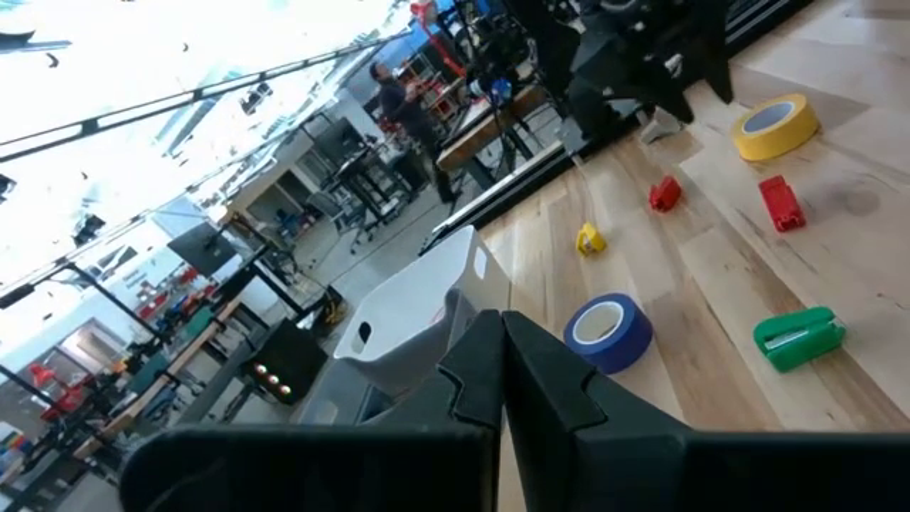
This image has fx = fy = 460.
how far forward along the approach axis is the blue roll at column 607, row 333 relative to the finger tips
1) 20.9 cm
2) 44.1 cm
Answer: 1)
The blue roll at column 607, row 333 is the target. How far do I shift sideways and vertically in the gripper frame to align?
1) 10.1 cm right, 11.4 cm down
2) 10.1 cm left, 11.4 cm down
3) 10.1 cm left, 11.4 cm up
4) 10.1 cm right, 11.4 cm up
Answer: 1)
